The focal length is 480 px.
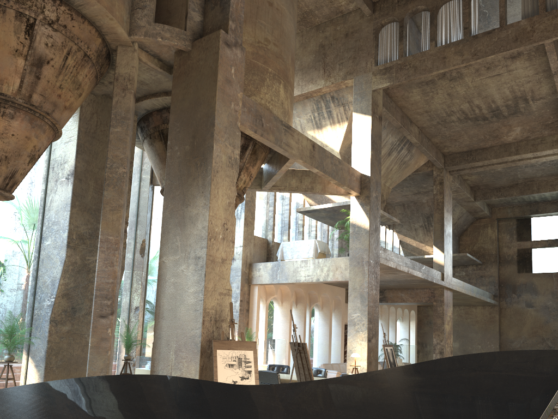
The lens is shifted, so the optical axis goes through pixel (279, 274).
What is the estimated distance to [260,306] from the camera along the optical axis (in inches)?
2109

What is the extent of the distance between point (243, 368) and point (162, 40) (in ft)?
17.9

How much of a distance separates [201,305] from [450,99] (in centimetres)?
1211

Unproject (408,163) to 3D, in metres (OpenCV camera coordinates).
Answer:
(5.20, -4.43, 19.16)

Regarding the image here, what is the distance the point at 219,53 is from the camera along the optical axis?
7645 mm

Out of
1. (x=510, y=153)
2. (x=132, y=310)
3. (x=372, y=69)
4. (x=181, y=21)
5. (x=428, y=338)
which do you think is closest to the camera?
(x=181, y=21)

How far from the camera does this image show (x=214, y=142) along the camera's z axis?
7.46 meters

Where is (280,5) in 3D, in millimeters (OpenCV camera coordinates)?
(31, -6069, 10811)

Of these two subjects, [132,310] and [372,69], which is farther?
[372,69]

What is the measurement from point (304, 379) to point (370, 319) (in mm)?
5084

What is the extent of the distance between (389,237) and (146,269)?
16.3m

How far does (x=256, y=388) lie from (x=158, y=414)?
0.54 feet

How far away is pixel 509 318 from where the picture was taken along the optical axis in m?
26.3

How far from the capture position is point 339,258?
46.6 ft

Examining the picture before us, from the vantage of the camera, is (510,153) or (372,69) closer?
(372,69)

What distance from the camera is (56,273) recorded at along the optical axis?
924 cm

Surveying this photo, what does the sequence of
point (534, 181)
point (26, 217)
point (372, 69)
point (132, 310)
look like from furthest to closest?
point (26, 217), point (534, 181), point (372, 69), point (132, 310)

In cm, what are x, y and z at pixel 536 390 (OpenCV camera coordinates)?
(34, 15, 64)

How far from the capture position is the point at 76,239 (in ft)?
30.5

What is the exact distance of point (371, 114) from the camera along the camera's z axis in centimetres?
1374

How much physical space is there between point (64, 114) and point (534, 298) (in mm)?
25079

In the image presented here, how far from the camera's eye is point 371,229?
13.4m

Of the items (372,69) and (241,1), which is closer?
(241,1)
